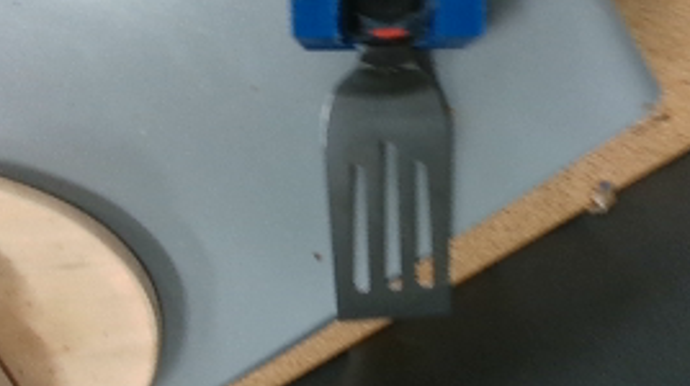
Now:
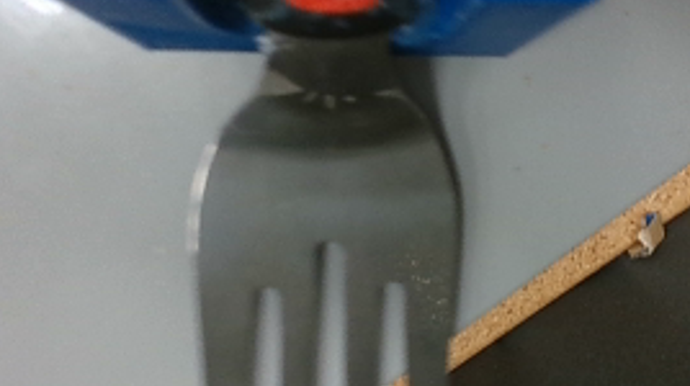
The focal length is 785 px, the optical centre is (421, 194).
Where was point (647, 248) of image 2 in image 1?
[603, 208]
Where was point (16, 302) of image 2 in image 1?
[277, 183]
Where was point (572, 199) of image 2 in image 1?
[548, 158]
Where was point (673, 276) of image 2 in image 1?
[618, 229]
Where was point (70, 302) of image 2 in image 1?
[303, 185]
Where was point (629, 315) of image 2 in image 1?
[584, 254]
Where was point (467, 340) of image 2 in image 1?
[463, 266]
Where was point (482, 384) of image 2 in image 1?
[473, 297]
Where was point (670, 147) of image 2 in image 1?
[597, 137]
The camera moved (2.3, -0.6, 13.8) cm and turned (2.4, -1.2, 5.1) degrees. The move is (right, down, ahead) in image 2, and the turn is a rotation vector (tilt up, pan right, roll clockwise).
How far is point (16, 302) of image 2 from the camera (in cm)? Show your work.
Match in image 1: (277, 183)
Lens distortion: small
Corrected for the turn = (277, 183) rotated by (-2.4, 1.2, -5.1) degrees = (295, 228)
Parallax in x = 295 - 16 = 279 px
Pixels from centre = 295 - 421 = -126 px
Depth = (focal length * move right - pixels from centre * move ahead) / parallax = (785 * 2.3 - (-126) * 13.8) / 279 = (1805.5 - (-1738.8)) / 279 = 3544.3 / 279 = 12.7 cm
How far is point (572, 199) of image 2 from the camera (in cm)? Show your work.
Match in image 1: (548, 158)
Lens distortion: small
Corrected for the turn = (548, 158) rotated by (-2.4, 1.2, -5.1) degrees = (562, 179)
Parallax in y = 179 - 199 = -20 px
Pixels from centre = 179 - 194 = -15 px
Depth = (focal length * move down - pixels from centre * move ahead) / parallax = (785 * (-0.6) - (-15) * 13.8) / (-20) = (-471 - (-207)) / (-20) = -264 / (-20) = 13.2 cm
